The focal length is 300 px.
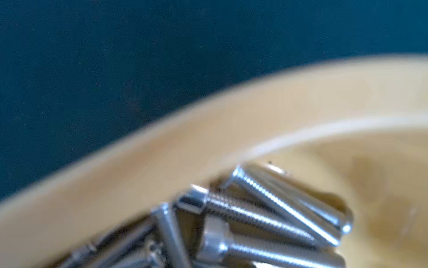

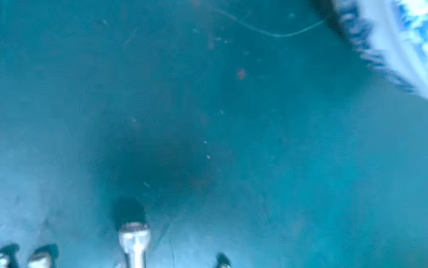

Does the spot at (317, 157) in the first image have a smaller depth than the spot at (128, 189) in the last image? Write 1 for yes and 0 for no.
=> 1
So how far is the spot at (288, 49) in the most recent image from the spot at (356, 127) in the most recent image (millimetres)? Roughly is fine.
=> 51
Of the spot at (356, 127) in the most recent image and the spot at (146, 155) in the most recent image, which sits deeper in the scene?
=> spot at (356, 127) in the most recent image
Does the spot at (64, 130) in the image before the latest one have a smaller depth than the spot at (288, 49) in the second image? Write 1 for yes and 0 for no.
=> 1
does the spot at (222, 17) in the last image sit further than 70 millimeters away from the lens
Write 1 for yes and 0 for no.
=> 1
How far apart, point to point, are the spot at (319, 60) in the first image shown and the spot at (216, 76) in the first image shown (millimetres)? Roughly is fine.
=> 29
